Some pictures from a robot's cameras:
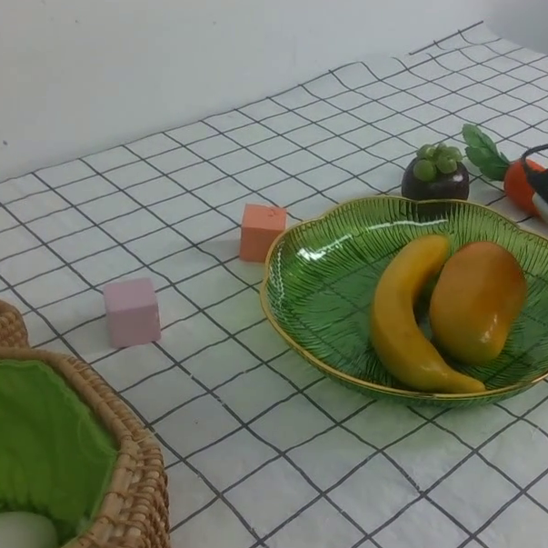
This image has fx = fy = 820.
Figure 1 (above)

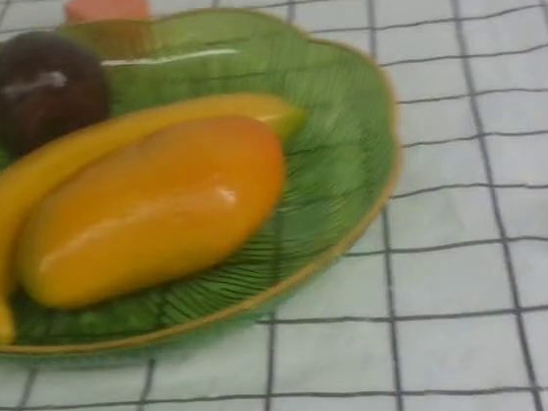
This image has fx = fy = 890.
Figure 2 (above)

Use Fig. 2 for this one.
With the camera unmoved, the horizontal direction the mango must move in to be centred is right.
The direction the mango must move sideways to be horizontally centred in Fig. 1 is left.
